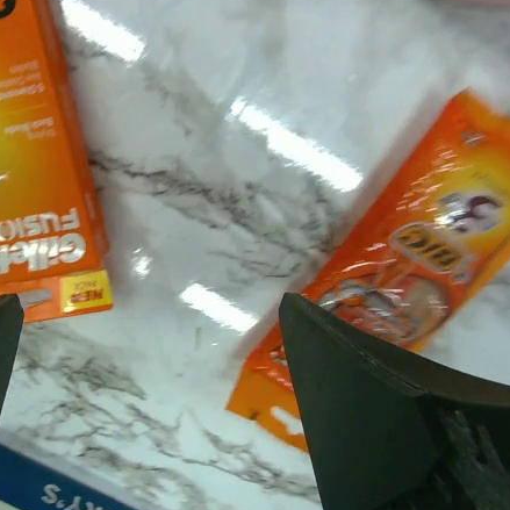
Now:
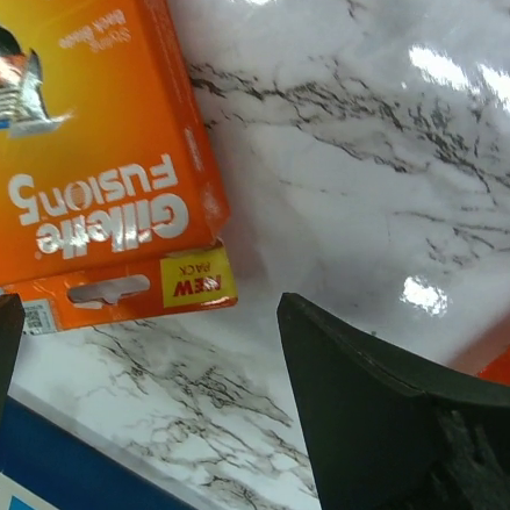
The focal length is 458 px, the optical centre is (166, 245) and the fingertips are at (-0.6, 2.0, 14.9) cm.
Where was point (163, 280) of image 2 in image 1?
[62, 292]
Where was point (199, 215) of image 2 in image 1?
[92, 248]
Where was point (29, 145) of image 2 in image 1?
out of view
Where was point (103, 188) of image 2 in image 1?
[26, 227]
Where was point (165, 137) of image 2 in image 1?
[73, 197]
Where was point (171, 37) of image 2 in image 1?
[79, 135]
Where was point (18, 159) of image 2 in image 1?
out of view
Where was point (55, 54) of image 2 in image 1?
[0, 136]
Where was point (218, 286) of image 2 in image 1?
[101, 296]
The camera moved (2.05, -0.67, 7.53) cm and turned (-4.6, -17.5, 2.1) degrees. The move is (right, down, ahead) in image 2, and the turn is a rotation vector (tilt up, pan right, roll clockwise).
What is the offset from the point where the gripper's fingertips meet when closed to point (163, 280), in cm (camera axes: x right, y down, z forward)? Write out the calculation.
Same point in image 1: (62, 292)
Lens distortion: small
Without the rotation = (62, 292) rotated by (4.6, 17.5, -2.1) degrees = (205, 255)
Disparity in x = 205 - 163 = 42 px
Pixels from centre = 205 - 166 = 39 px
Depth = (focal length × move right - pixels from centre × move ahead) / disparity = (458 × 2.05 - 39 × 7.53) / 42 = (938.9 - 293.67) / 42 = 645.23 / 42 = 15.4 cm
Right of the camera = (x - centre x) × depth / focal length = (163 - 166) × 15.4 / 458 = -0.1 cm
Down from the camera = (y - centre y) × depth / focal length = (280 - 245) × 15.4 / 458 = 1.2 cm
From the fingertips = (right, down, depth) - fingertips = (-0.1, 1.2, 15.4) - (-0.6, 2.0, 14.9) = (0.5, -0.8, 0.5) cm
Between the fingers? maybe
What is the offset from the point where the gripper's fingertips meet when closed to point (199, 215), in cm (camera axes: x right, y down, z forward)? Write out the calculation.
Same point in image 1: (92, 248)
Lens distortion: small
Without the rotation = (92, 248) rotated by (4.6, 17.5, -2.1) degrees = (233, 211)
Disparity in x = 233 - 199 = 34 px
Pixels from centre = 233 - 166 = 67 px
Depth = (focal length × move right - pixels from centre × move ahead) / disparity = (458 × 2.05 - 67 × 7.53) / 34 = (938.9 - 504.51) / 34 = 434.39 / 34 = 12.8 cm
Right of the camera = (x - centre x) × depth / focal length = (199 - 166) × 12.8 / 458 = 0.9 cm
Down from the camera = (y - centre y) × depth / focal length = (215 - 245) × 12.8 / 458 = -0.8 cm
From the fingertips = (right, down, depth) - fingertips = (0.9, -0.8, 12.8) - (-0.6, 2.0, 14.9) = (1.5, -2.8, -2.1) cm
Between the fingers? no
